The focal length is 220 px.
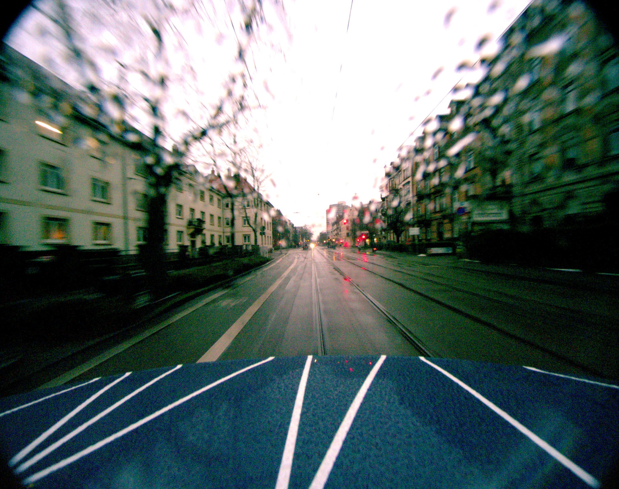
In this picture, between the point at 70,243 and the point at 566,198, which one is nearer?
the point at 70,243

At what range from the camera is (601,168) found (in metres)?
12.8

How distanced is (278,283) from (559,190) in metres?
20.3

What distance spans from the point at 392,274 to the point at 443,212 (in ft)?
73.3

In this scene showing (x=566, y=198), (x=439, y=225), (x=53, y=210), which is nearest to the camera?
(x=53, y=210)

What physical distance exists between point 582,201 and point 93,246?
3214 cm

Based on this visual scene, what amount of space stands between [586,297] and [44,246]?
77.8ft

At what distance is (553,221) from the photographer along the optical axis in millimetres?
15384

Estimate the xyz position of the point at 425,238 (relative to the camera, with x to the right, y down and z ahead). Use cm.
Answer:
(1756, -124, 3316)

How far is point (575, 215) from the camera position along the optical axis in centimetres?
1439

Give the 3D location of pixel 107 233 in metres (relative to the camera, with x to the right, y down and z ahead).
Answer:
(-14.92, -0.95, 15.93)

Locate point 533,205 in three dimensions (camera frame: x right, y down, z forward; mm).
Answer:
(17369, -3206, 16958)

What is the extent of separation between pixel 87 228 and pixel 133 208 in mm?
4200

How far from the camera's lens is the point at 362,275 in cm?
1149

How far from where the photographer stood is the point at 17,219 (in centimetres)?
1097

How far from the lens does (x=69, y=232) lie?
43.8 feet

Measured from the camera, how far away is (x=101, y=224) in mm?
15474

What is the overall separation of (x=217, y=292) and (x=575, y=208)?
22.4m

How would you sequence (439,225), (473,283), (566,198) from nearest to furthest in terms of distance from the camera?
(473,283) → (566,198) → (439,225)

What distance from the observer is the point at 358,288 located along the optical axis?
8.26 metres

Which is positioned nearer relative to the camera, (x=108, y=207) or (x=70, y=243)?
(x=70, y=243)

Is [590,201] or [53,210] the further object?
[590,201]

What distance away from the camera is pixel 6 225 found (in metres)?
10.6
